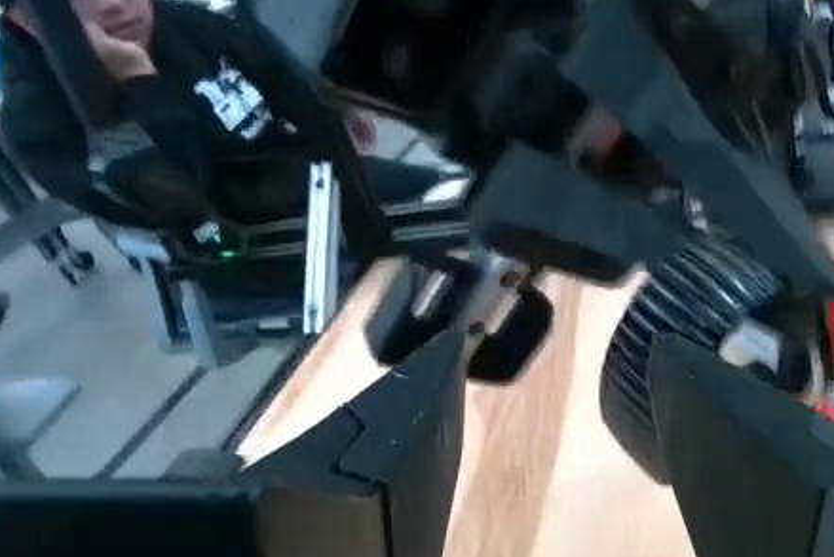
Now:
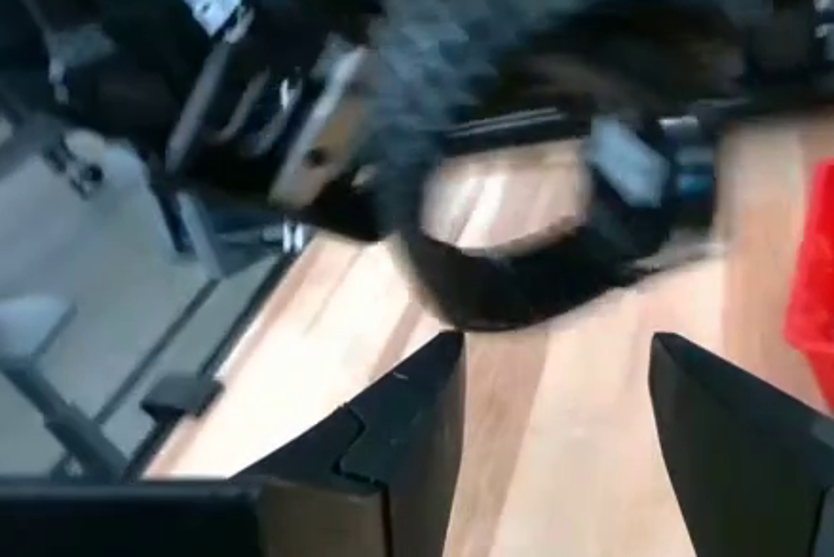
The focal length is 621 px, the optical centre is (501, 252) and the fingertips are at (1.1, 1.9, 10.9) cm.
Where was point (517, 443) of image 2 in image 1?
[536, 516]
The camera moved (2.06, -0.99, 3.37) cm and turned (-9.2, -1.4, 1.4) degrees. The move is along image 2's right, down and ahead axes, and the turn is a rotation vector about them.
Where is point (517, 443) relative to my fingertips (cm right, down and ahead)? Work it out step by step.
Match in image 1: (536, 516)
Lens distortion: small
With the camera's turn undone = (536, 516) rotated by (9.2, 1.4, -1.4) degrees = (554, 404)
Parallax in y = 404 - 443 = -39 px
Pixels from centre = 404 - 252 = 152 px
Depth = (focal length * move down - pixels from centre * move ahead) / parallax = (621 * (-0.99) - 152 * 3.37) / (-39) = (-614.79 - 512.24) / (-39) = -1127.03 / (-39) = 28.9 cm
Right of the camera = (x - centre x) * depth / focal length = (517 - 501) * 28.9 / 621 = 0.7 cm
Down from the camera = (y - centre y) * depth / focal length = (443 - 252) * 28.9 / 621 = 8.9 cm
Offset = (right, down, depth) - fingertips = (0.7, 8.9, 28.9) - (1.1, 1.9, 10.9) = (-0.4, 7.0, 18.0) cm
Between the fingers? no
